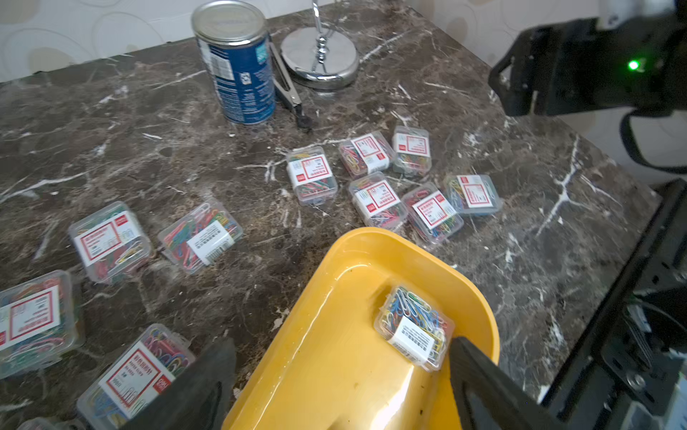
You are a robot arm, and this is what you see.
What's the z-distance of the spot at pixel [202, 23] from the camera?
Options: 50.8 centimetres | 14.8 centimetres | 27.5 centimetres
27.5 centimetres

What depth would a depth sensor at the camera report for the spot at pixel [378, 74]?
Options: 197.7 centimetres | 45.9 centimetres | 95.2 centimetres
45.9 centimetres

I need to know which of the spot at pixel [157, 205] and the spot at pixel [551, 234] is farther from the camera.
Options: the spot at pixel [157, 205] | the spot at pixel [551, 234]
the spot at pixel [551, 234]

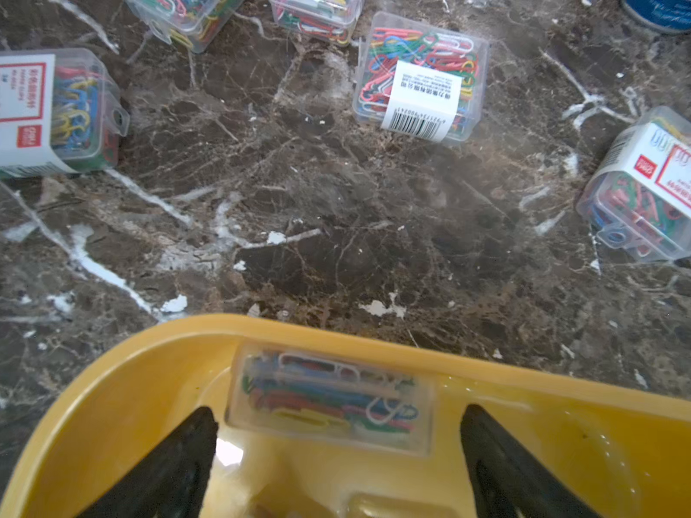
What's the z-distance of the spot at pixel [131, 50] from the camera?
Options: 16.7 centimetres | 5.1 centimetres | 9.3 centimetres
16.7 centimetres

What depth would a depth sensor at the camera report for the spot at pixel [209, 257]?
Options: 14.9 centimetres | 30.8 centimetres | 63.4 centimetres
14.9 centimetres

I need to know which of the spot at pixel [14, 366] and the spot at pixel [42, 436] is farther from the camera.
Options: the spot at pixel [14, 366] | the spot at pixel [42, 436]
the spot at pixel [14, 366]

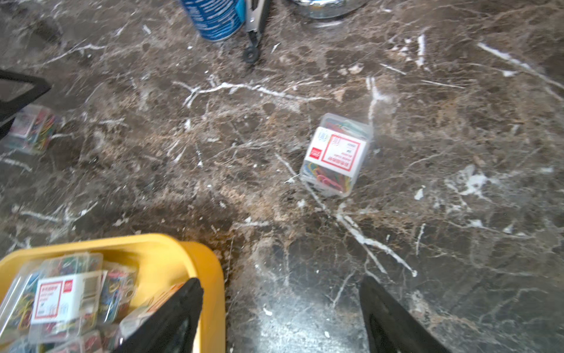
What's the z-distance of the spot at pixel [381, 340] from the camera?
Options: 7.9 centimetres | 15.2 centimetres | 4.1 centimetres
7.9 centimetres

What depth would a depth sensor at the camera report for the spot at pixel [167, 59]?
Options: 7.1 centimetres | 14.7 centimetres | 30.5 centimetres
30.5 centimetres

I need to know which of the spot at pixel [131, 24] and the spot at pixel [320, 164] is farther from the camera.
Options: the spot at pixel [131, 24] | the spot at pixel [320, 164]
the spot at pixel [131, 24]

